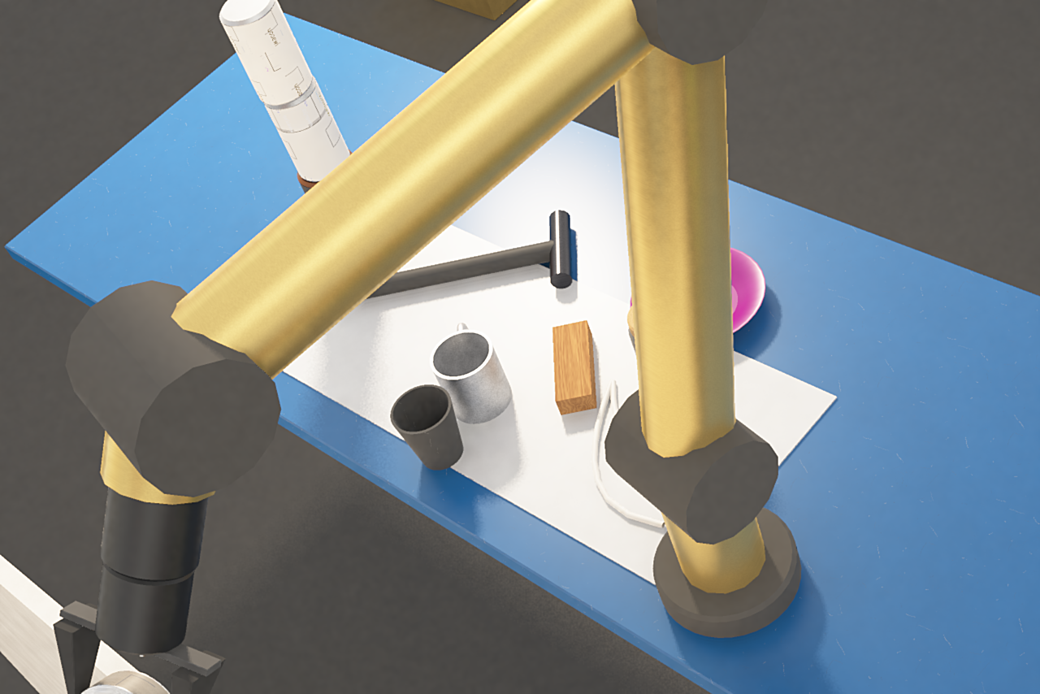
**Estimate the true distance between the cup near (x=428, y=425) and the mug near (x=475, y=388).
Options: 7 centimeters | 4 centimeters | 15 centimeters**
7 centimeters

**What distance separates the hammer near (x=496, y=262) from the camera?
Options: 199 centimeters | 285 centimeters**
199 centimeters

**Taking depth into account, what's the distance between the point at (x=49, y=89) and the hammer near (x=496, y=262)?
Options: 118 centimeters | 256 centimeters**
256 centimeters

